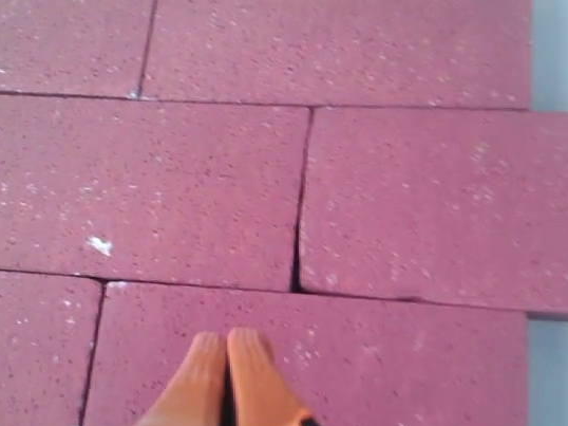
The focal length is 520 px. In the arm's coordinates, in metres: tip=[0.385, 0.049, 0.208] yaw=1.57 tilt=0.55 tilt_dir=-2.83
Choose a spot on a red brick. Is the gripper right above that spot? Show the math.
Red brick: at (295, 52)
Spot straight below the gripper: (282, 338)
Error right in the picture ≈ 0.007 m
Error up in the picture ≈ 0.177 m
Picture right, in the arm's axes = (cos(yaw), sin(yaw)) = (cos(1.57), sin(1.57)) = (0.001, 1.000)
Picture up, in the arm's axes = (-sin(yaw), cos(yaw)) = (-1.000, 0.001)
Move = error right · picture right + error up · picture up = 0.007 · (0.001, 1.000) + 0.177 · (-1.000, 0.001) = (-0.177, 0.007) m
Target = tip + move = (0.385, 0.049) + (-0.177, 0.007) = (0.208, 0.056) m
Length of the move = √((-0.177)² + 0.007²) = 0.177 m
Lined up (within 0.02 m)? 0.177 ≥ 0.02, so no
